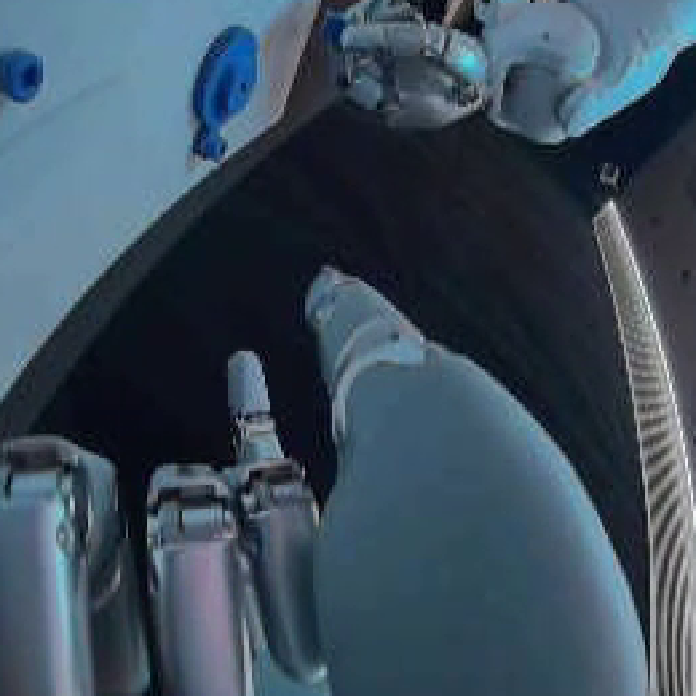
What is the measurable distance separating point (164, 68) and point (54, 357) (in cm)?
16.6

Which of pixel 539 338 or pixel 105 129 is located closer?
pixel 105 129

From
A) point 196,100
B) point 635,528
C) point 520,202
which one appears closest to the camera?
point 196,100

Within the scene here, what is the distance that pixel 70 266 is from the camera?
0.180 meters

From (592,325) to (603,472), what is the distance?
2.195 feet

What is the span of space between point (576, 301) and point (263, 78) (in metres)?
1.723

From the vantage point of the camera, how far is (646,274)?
165.5cm

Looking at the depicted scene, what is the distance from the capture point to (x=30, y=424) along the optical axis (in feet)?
0.651

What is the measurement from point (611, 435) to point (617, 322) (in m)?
0.806

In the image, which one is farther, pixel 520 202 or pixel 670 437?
pixel 520 202

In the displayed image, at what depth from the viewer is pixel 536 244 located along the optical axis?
1571mm

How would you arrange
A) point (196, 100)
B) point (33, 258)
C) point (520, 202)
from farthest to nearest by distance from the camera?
point (520, 202) → point (196, 100) → point (33, 258)

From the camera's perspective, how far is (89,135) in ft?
0.479

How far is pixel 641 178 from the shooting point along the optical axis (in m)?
1.946

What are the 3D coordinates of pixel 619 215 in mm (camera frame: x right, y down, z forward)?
(1841, -811, 2067)

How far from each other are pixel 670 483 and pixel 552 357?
681 mm

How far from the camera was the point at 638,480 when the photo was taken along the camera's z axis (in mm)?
1215

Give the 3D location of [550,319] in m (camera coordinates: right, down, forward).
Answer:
(0.813, -0.116, 1.348)

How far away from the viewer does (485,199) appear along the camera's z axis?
4.901 ft

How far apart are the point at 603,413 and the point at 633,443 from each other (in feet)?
0.809

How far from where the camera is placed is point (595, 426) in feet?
3.982

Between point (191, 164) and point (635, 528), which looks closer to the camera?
point (191, 164)

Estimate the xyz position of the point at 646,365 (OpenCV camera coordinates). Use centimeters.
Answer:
(146.3, 0.1, 143.6)
